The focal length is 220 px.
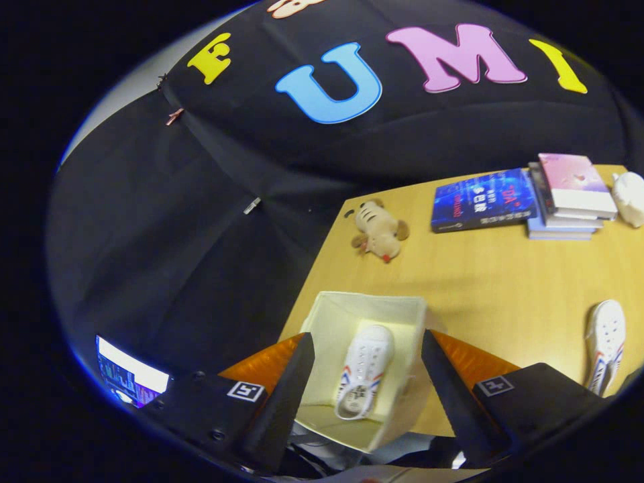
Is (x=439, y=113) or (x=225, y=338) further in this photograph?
(x=225, y=338)

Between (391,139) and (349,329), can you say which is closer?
(349,329)

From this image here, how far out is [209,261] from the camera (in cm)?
86.5

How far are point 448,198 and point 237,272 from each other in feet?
2.90

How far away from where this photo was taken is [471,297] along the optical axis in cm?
33.9

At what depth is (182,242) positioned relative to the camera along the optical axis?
81.2 centimetres

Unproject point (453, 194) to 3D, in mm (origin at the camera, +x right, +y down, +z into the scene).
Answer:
(351, -153, 510)

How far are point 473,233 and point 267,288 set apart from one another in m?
0.88

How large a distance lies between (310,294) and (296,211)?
0.58 m

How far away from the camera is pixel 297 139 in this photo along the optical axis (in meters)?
0.78

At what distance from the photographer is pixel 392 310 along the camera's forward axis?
0.33 metres

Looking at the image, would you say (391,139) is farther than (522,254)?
Yes

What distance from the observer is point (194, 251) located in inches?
32.83

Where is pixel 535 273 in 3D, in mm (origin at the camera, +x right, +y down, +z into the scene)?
(399, 67, 266)

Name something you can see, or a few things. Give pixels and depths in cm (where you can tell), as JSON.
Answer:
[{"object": "blue book", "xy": [484, 200], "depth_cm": 41.5}, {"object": "lit screen", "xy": [127, 379]}, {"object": "wooden table", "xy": [504, 282], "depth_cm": 30.9}, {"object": "storage box", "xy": [362, 362], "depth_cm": 35.8}]

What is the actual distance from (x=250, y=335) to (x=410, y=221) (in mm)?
863

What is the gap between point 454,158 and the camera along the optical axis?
0.58 m

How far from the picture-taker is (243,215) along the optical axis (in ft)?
3.30
